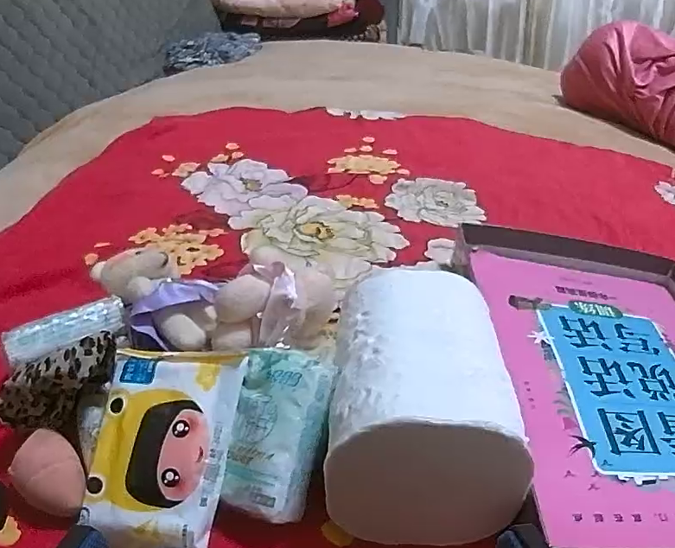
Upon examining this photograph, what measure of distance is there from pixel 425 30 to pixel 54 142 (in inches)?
93.90

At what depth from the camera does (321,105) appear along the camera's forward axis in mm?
910

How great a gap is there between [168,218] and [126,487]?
34.0 centimetres

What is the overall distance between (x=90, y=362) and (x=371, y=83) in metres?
1.011

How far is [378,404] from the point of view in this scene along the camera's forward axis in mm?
204

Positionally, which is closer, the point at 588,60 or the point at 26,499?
the point at 26,499

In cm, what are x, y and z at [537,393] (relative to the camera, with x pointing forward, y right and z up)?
(30.8, 12.4, -7.0)

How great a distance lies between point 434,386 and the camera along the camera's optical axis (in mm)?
209

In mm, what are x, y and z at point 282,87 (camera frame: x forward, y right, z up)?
(1050, -107, 387)

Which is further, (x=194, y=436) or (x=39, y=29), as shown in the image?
(x=39, y=29)

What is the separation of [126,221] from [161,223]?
37 millimetres

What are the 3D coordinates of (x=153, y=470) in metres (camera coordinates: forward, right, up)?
(0.220, -0.084, -0.087)

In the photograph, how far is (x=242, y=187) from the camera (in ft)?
1.945

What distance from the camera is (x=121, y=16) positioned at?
1165mm

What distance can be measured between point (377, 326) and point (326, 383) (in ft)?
0.122

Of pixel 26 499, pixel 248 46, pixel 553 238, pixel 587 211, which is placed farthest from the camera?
pixel 248 46

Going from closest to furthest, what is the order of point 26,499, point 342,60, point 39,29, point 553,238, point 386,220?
point 26,499 < point 553,238 < point 386,220 < point 39,29 < point 342,60

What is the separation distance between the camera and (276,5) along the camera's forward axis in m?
1.826

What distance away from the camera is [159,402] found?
9.49 inches

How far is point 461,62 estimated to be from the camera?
1553 mm

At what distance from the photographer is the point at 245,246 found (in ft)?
1.505

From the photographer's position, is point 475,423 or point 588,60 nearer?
point 475,423

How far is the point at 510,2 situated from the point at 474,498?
2965mm
